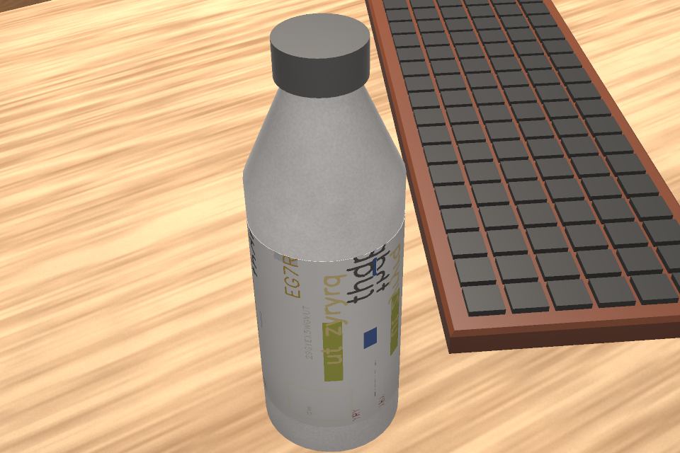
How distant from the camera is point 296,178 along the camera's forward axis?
275 millimetres

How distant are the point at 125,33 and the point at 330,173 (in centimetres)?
41.0

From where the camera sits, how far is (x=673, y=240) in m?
0.419

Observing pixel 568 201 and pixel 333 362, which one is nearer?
pixel 333 362

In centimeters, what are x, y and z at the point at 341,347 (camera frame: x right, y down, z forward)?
(0.1, 4.2, 31.2)

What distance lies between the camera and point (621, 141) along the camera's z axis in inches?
19.08

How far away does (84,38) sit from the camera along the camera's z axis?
63.0 centimetres

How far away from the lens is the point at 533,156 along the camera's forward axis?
0.477m

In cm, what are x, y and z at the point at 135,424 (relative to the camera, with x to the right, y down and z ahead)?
(-8.2, 8.0, 36.0)

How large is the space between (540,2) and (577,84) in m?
0.118

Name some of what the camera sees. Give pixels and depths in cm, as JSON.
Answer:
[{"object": "bottle", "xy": [326, 240], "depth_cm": 28.2}]

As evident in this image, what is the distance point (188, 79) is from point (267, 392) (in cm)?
29.0

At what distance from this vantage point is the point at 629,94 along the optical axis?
1.829ft

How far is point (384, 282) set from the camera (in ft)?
0.998

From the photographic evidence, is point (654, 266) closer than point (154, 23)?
Yes

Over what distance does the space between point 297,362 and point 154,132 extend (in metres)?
0.255

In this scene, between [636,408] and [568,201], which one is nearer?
[636,408]

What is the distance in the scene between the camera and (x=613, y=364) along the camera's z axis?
38.1cm
